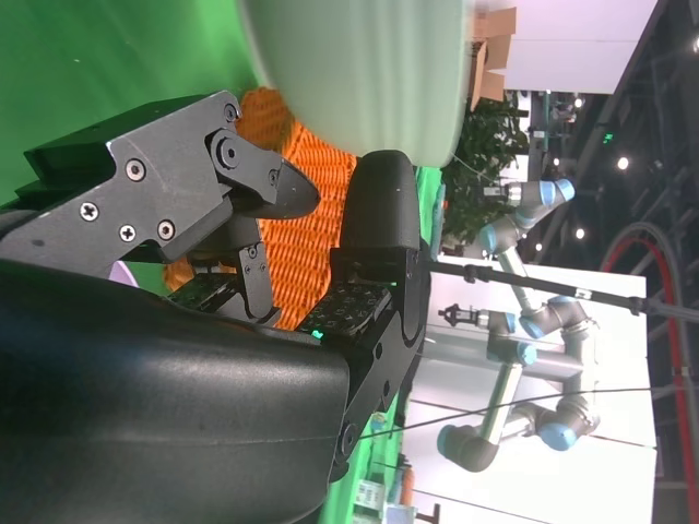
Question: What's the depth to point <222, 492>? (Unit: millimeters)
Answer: 76 mm

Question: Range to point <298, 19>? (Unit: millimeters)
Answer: 187 mm

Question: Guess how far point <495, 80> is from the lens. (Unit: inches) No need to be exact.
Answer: 91 in

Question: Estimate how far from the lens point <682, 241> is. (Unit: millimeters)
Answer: 3836 mm

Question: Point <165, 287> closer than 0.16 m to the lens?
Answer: nope

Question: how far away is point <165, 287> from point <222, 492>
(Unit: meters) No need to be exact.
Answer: 0.28 m

